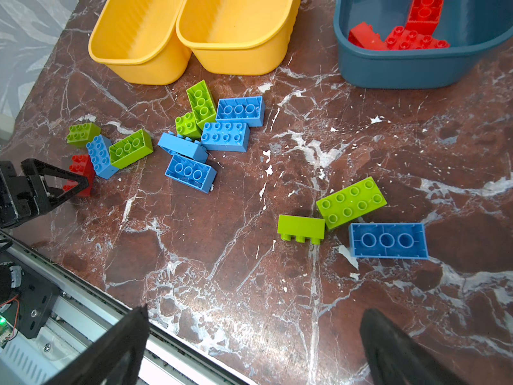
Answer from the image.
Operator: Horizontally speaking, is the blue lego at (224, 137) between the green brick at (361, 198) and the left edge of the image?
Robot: Yes.
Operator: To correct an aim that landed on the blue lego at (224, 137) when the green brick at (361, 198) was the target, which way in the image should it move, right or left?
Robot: Right.
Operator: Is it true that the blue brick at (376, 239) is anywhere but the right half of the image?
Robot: No.
